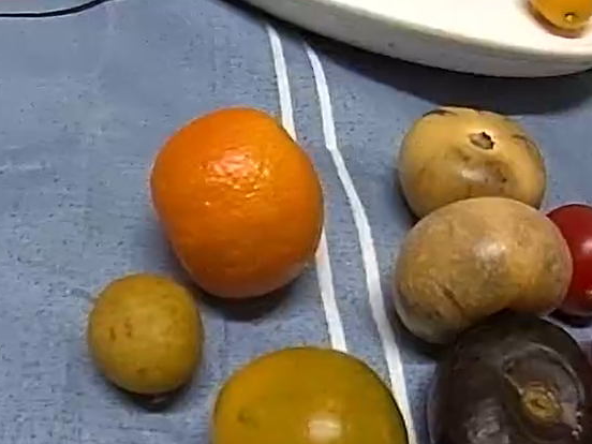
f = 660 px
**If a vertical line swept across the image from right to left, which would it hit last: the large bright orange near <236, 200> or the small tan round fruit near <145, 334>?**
The small tan round fruit

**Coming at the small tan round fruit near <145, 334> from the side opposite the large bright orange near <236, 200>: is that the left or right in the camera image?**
Left

